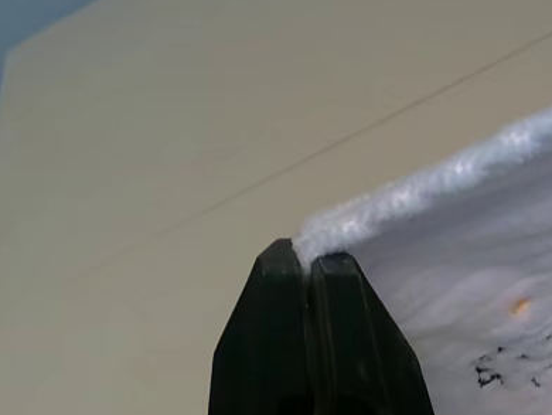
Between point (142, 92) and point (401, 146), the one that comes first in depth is point (401, 146).
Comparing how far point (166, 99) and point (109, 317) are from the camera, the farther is point (166, 99).
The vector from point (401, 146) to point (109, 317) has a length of 233 millimeters.
